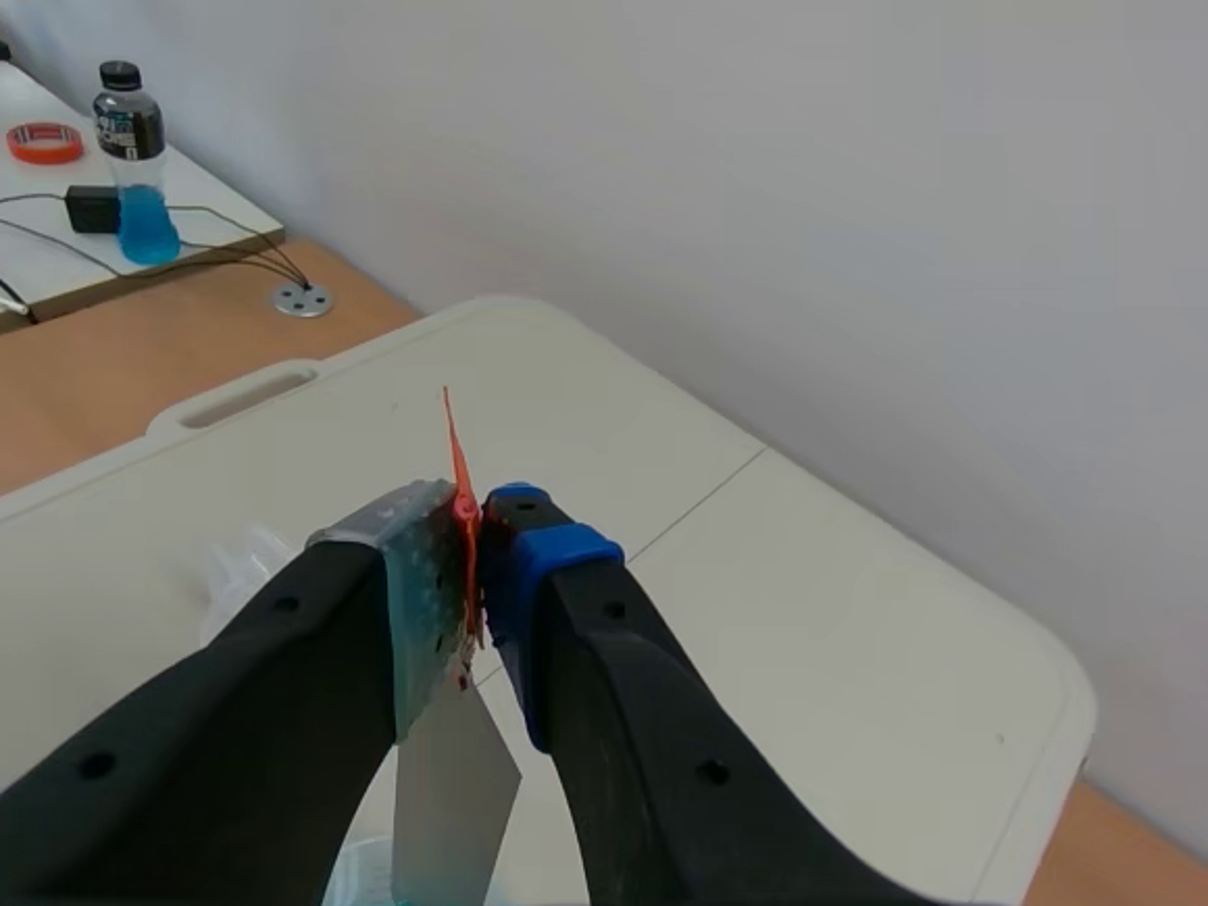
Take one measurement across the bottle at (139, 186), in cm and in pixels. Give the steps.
True span ≈ 22.6 cm
Opposite edges: (119, 62), (152, 263)
Span in the image = √((152 − 119)² + (263 − 62)²) = 204 px
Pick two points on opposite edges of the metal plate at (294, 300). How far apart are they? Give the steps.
True span ≈ 7.1 cm
Opposite edges: (271, 295), (329, 304)
Span in the image = √((329 − 271)² + (304 − 295)²) = 59 px
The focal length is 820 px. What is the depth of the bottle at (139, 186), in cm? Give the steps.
Depth = focal length × true span ÷ span in the image = 820 × 22.6 ÷ 204 = 90.8 cm
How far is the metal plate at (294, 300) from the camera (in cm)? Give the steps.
Depth = focal length × true span ÷ span in the image = 820 × 7.1 ÷ 59 = 98.7 cm
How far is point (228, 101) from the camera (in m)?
1.093
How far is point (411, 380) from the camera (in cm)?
59.9
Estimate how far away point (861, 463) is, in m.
0.723
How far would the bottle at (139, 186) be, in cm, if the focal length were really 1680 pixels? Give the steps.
Depth = focal length × true span ÷ span in the image = 1680 × 22.6 ÷ 204 = 186.1 cm
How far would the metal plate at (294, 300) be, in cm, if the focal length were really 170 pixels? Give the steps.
Depth = focal length × true span ÷ span in the image = 170 × 7.1 ÷ 59 = 20.5 cm
